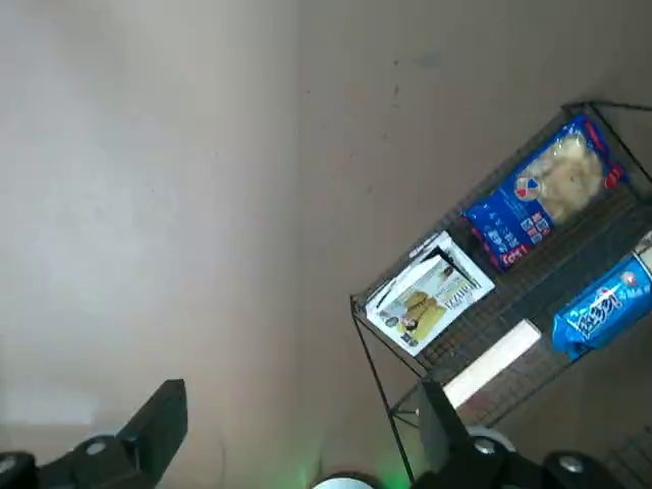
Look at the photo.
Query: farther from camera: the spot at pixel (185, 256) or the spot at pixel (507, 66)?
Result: the spot at pixel (185, 256)
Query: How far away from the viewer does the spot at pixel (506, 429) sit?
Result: 656 mm
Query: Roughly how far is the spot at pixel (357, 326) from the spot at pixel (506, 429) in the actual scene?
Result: 315 mm
